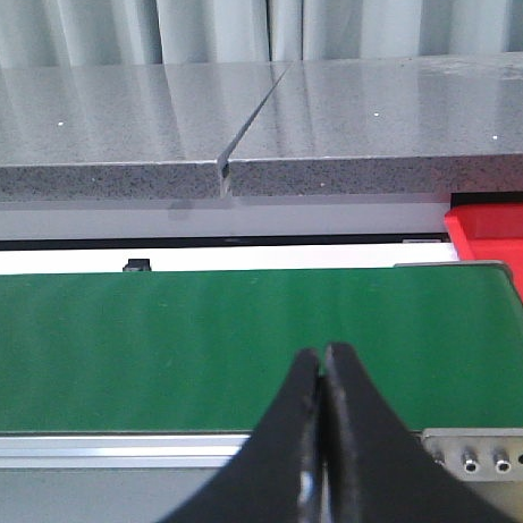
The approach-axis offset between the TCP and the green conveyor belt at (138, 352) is 17.3 cm.
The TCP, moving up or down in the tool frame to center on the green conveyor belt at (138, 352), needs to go 10.0 cm down.
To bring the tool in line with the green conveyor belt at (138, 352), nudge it left.
